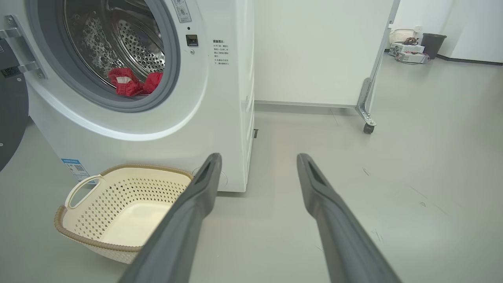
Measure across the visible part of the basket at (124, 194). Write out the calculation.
Actual span ~ 23.4 cm
Edges: (86, 246), (146, 165)
Apparent span = sqrt((146 - 86)**2 + (246 - 165)**2) = 101 px
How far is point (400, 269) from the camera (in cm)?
45.2
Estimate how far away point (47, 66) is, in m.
0.426
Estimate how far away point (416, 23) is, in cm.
257.9
